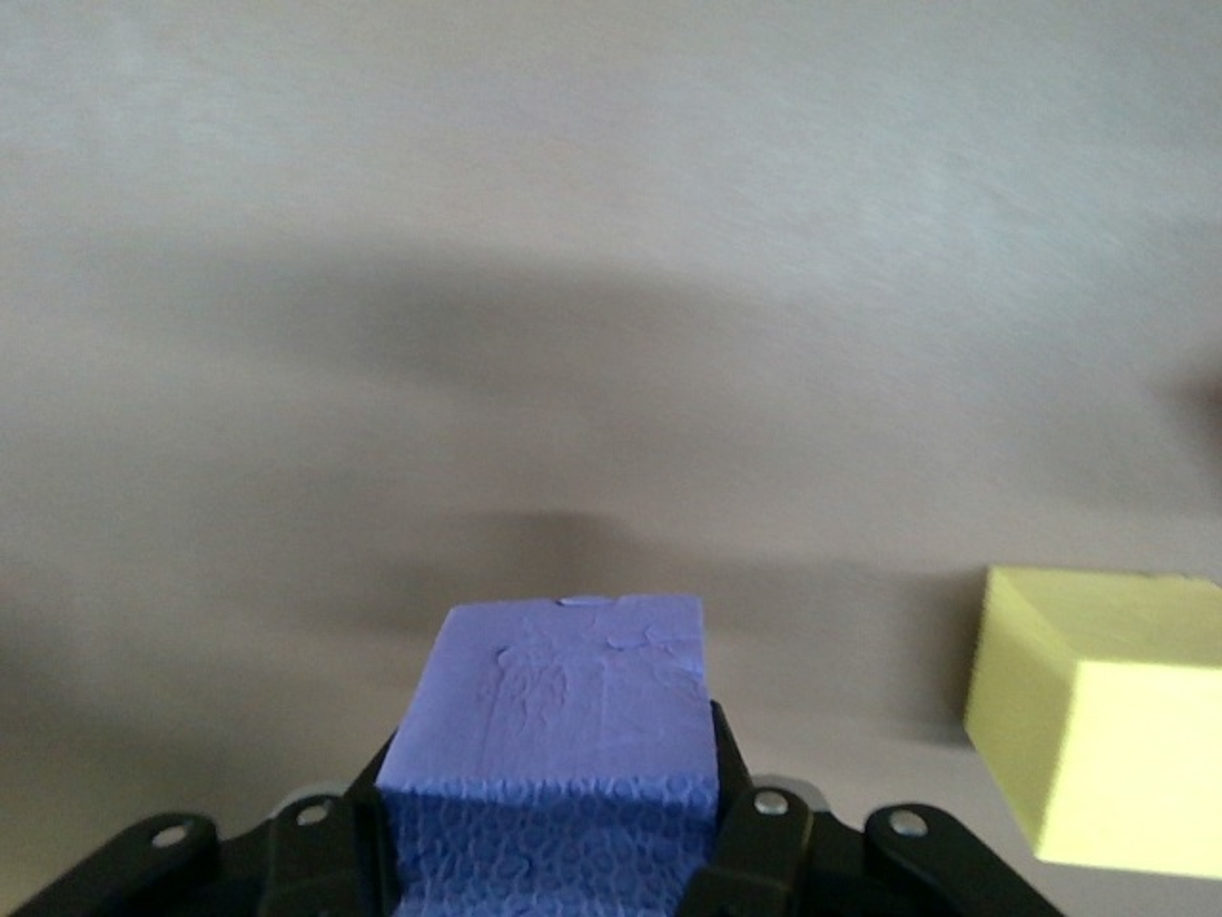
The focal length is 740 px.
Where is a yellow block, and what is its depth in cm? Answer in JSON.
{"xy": [1096, 682], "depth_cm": 17.9}
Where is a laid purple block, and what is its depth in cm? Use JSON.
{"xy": [548, 774], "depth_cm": 11.4}
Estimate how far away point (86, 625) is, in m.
0.275
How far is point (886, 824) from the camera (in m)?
0.107
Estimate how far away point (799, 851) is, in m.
0.101
